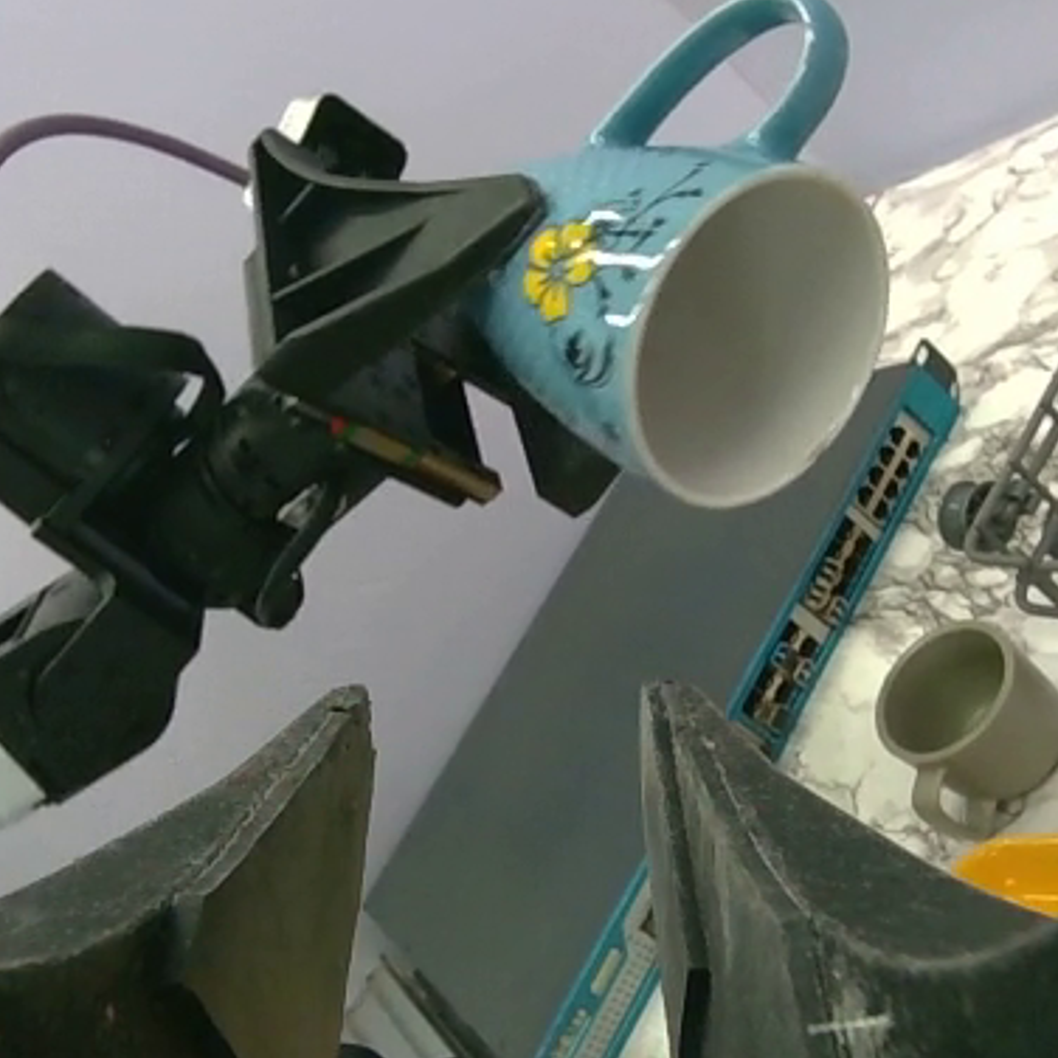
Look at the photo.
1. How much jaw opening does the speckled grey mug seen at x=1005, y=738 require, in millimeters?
75 millimeters
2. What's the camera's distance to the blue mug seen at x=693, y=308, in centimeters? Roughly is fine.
28 centimeters
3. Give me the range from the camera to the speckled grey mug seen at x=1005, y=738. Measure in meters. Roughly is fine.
0.43 meters
